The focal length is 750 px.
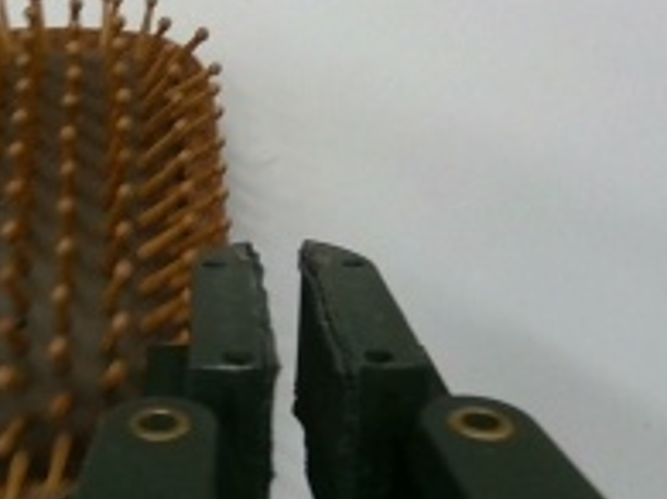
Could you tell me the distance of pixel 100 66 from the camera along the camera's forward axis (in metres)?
0.190

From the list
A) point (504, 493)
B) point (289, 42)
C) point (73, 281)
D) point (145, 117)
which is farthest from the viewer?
point (289, 42)

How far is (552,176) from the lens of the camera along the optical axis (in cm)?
20.8

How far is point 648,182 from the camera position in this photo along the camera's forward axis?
8.39 inches

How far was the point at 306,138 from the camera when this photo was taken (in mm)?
200

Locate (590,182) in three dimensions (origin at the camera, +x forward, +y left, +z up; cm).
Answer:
(20.9, -6.6, 1.7)

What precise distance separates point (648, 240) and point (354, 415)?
149 mm

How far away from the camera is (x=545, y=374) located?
0.584ft

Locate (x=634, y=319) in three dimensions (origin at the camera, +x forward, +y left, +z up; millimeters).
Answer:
(190, -70, -17)

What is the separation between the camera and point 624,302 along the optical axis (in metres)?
0.192

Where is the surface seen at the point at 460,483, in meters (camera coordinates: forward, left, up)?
(0.064, -0.010, -0.020)

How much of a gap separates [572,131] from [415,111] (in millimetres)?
44

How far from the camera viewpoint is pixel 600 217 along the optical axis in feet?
0.670

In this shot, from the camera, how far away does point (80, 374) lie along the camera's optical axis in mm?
144

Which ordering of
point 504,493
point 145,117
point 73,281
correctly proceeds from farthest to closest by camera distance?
1. point 145,117
2. point 73,281
3. point 504,493

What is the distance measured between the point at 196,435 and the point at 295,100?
151mm

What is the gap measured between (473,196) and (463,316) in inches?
1.39

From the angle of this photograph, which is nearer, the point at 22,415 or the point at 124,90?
the point at 22,415

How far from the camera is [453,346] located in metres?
0.177

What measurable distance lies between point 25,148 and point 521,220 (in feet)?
0.410

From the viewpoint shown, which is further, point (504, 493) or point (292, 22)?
point (292, 22)

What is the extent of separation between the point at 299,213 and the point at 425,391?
11.4 centimetres

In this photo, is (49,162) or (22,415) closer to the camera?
(22,415)
